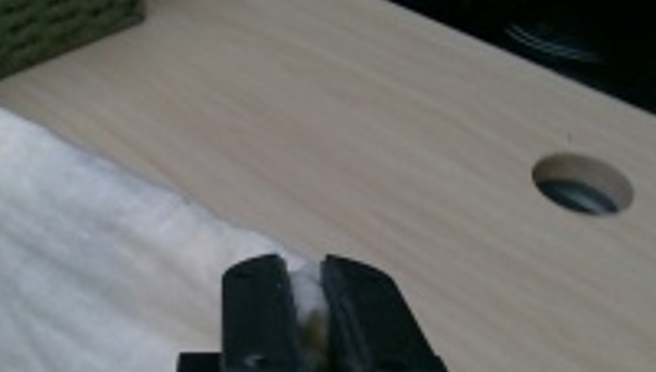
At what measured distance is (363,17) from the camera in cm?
49.6

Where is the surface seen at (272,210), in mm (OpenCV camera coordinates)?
(-28, 12, 346)

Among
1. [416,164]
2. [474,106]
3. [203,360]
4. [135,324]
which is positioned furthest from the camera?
[474,106]

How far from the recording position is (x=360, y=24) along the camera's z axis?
1.610 feet

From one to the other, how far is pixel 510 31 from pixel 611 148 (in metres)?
1.466

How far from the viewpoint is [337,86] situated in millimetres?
433

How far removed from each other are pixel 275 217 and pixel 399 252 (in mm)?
61

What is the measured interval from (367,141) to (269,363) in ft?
1.061

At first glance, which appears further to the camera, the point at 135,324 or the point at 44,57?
the point at 44,57

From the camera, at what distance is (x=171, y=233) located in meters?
0.120

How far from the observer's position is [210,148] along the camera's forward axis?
37.9cm

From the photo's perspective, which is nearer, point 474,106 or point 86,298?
point 86,298

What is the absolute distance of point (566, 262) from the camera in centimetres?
33.8

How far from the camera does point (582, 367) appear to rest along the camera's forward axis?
29.2 centimetres

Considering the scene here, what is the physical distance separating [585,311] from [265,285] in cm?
25.5

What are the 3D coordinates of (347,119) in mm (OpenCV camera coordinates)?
(9, -37, 409)

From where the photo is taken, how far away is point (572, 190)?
1.300 feet

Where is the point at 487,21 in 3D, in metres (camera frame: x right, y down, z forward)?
(0.354, -0.369, 1.722)

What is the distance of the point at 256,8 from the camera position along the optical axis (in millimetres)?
498

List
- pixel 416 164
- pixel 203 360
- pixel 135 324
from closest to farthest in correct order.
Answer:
pixel 203 360
pixel 135 324
pixel 416 164

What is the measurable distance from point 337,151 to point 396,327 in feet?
0.996

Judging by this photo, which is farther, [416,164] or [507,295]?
[416,164]

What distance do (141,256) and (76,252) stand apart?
0.014 m
